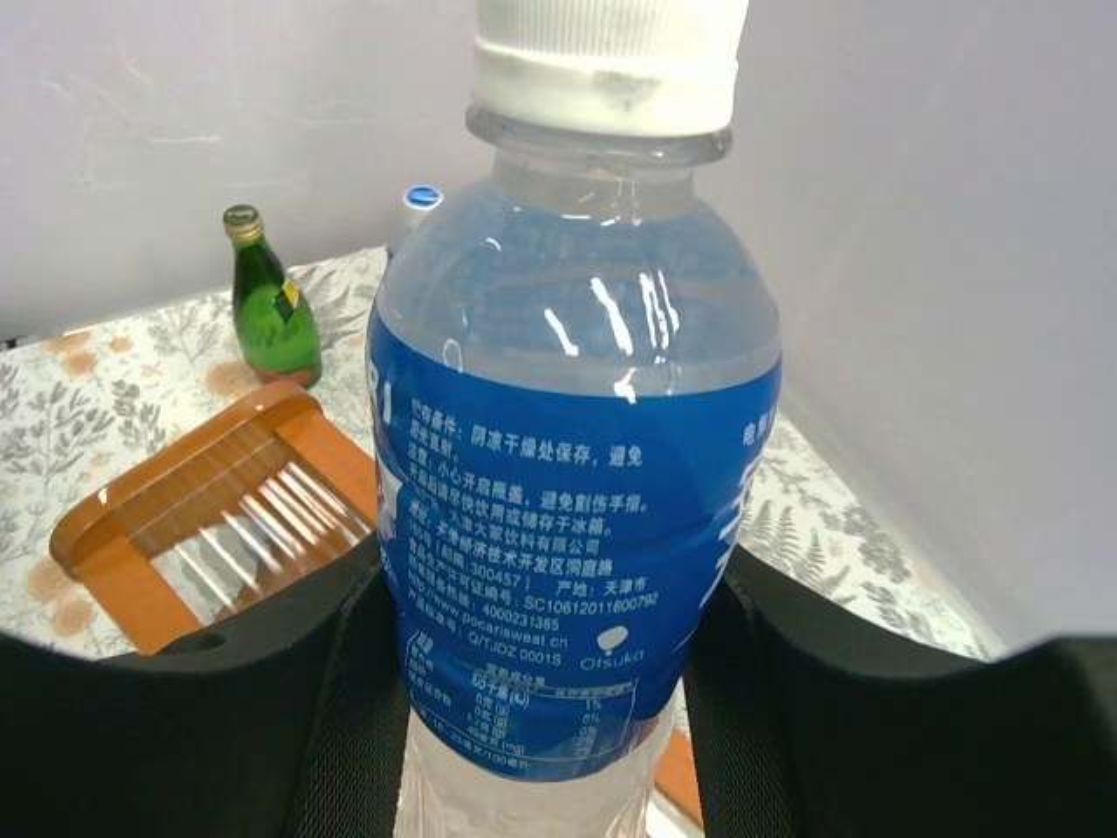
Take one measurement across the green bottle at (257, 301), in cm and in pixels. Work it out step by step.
Actual span ≈ 5.4 cm
Edge pixels: (235, 309), (298, 288)
Span in the image = sqrt((298 - 235)^2 + (309 - 288)^2) = 66 px
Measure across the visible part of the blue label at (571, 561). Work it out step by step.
Actual span ≈ 4.7 cm
Edge pixels: (381, 538), (717, 579)
Span in the image = sqrt((717 - 381)^2 + (579 - 538)^2) = 338 px
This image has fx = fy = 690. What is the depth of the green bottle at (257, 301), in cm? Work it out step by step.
Depth = focal length * actual span / span in the image = 690 * 5.4 / 66 = 56.5 cm
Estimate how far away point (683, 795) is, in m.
0.223
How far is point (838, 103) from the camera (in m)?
0.570
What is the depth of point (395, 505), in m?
0.090
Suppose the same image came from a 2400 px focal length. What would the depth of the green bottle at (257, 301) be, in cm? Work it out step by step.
Depth = focal length * actual span / span in the image = 2400 * 5.4 / 66 = 196.4 cm
